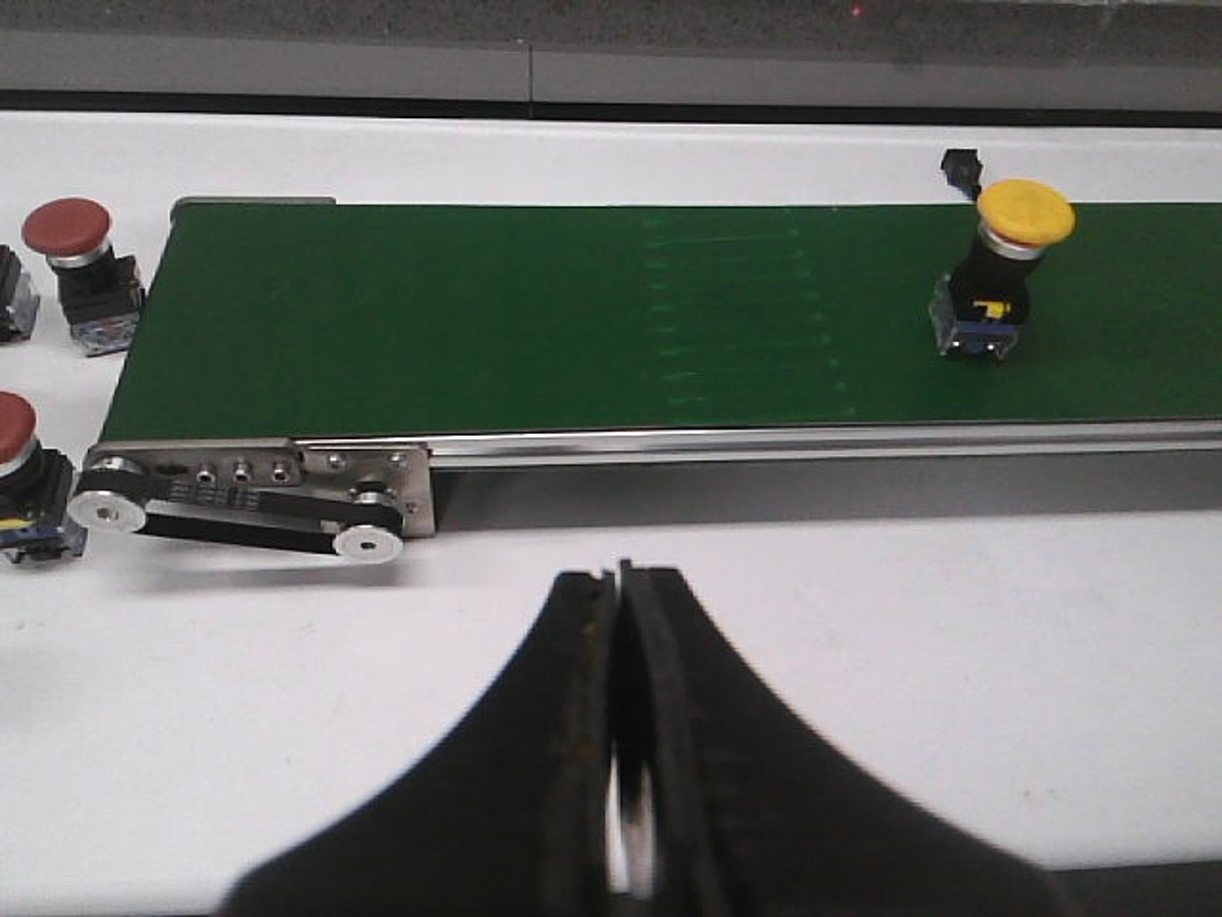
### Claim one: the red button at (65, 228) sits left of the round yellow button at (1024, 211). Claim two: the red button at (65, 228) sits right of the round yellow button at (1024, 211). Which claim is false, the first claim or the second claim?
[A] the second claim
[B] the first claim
[A]

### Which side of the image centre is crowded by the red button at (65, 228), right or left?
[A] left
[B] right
[A]

